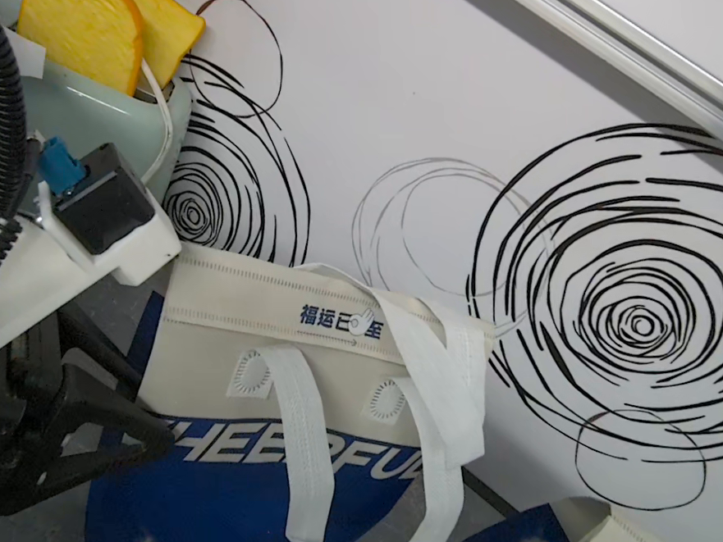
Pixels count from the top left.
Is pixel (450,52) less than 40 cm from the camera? No.
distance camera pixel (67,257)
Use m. 0.207
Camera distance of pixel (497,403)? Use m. 0.622
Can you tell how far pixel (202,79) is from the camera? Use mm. 605
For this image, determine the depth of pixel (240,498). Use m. 0.353
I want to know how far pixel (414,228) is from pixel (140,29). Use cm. 31.8
